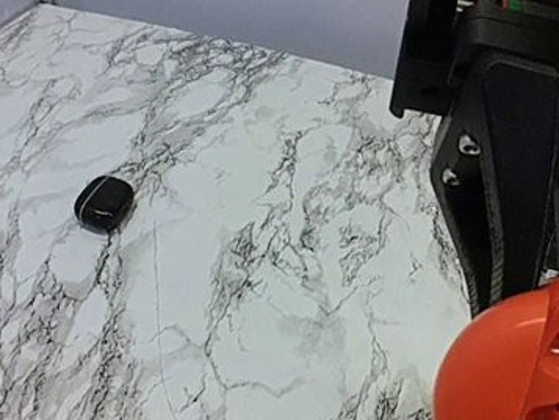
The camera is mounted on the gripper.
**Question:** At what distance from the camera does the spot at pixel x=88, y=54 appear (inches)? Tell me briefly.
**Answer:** 25.4 inches, roughly.

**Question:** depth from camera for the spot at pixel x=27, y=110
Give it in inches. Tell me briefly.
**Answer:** 21.9 inches or so.

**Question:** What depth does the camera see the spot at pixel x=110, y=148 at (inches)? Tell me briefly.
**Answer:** 20.5 inches or so.

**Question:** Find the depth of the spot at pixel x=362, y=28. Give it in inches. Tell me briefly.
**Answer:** Roughly 26.8 inches.

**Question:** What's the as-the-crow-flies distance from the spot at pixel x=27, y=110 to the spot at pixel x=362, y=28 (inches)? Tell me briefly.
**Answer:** Close to 17.3 inches.

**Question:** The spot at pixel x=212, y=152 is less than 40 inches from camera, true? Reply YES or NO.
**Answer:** YES

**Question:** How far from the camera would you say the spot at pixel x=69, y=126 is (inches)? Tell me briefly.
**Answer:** About 21.3 inches.

